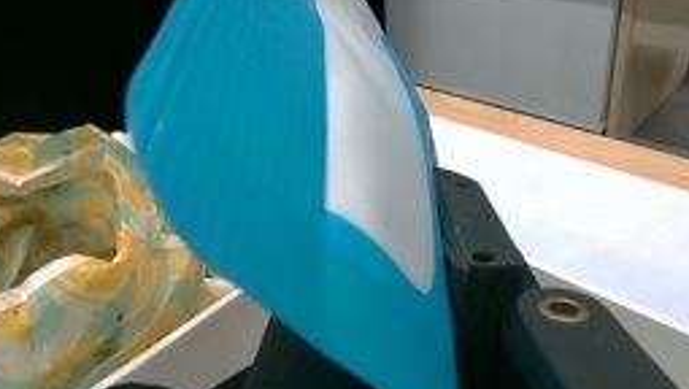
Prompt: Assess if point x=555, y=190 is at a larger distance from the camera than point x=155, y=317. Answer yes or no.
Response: Yes

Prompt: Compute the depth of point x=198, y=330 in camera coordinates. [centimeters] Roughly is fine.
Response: About 25 centimeters

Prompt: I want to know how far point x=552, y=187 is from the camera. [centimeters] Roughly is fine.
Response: About 44 centimeters

